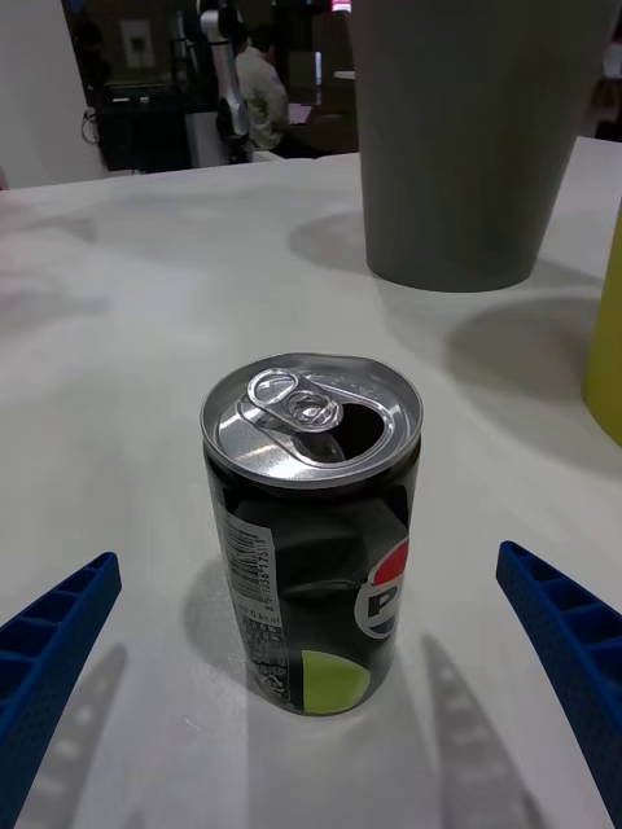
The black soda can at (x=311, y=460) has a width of 4.5 cm.
